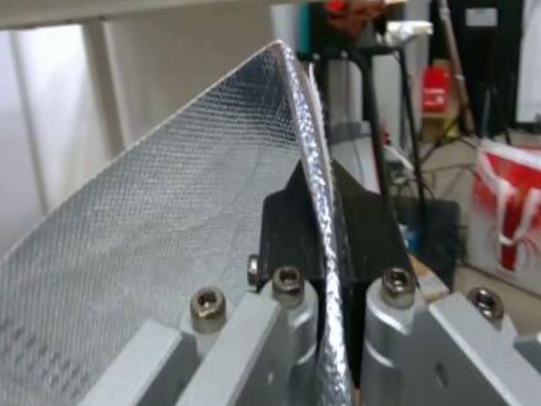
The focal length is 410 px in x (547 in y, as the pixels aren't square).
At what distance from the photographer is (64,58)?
1269 millimetres

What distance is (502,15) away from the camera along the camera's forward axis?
2.382m

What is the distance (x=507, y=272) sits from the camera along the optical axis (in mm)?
1248

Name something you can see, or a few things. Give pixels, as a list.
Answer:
- food delivery bag (158, 226)

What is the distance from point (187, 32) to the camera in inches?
40.86

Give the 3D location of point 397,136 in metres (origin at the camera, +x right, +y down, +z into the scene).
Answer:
(0.608, -0.239, 1.918)

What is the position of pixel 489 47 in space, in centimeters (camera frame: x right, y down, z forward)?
(138.3, -73.5, 247.0)

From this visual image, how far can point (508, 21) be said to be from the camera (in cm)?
237.3

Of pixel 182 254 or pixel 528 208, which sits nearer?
pixel 182 254

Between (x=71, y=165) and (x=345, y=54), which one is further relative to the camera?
(x=71, y=165)

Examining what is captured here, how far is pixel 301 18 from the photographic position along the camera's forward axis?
1.081 meters

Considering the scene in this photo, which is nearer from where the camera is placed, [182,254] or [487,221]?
[182,254]

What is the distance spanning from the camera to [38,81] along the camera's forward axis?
1357 mm

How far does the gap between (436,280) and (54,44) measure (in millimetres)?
1270

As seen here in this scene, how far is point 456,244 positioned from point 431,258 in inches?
5.31

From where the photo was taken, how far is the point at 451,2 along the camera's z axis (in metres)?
2.504

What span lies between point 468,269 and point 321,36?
79.1 centimetres

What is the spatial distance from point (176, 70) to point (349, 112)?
61.7 centimetres
